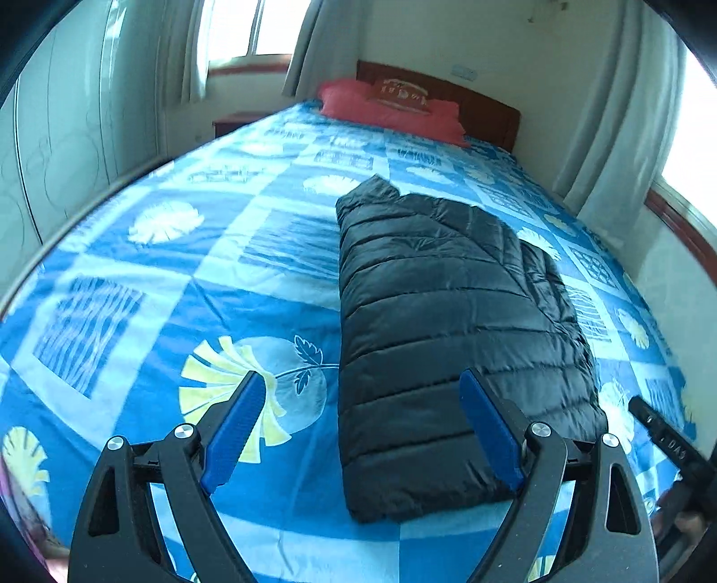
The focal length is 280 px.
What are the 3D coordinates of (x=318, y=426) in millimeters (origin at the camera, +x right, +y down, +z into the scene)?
(-33, 98, 197)

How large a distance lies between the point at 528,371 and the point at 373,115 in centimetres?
139.9

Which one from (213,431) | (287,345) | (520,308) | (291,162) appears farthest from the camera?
(291,162)

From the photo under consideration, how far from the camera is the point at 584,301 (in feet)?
1.265

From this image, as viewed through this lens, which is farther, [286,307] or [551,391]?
[286,307]

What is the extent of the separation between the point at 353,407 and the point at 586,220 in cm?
99.9

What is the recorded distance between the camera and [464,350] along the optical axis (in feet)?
0.573

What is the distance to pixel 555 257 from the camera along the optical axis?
0.482m

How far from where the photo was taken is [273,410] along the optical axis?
0.200 meters

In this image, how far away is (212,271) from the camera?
0.281m

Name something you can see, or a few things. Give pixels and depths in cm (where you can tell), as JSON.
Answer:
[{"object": "red pillow", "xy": [395, 112], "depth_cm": 117.0}, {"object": "dark wooden headboard", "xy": [484, 103], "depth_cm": 133.5}, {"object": "pale wardrobe", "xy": [67, 135]}, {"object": "blue patterned bed sheet", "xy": [188, 287], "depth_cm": 25.6}, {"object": "black quilted puffer jacket", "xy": [448, 323], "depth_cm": 19.0}]

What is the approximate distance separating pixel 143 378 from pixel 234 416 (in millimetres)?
178

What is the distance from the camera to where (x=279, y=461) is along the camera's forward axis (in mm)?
170

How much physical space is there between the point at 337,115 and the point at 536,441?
4.847ft

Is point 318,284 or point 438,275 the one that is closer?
point 438,275

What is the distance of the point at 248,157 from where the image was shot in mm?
528

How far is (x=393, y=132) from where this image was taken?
1.091m

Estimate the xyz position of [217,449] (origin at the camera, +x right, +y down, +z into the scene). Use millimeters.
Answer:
(-42, 44, 64)
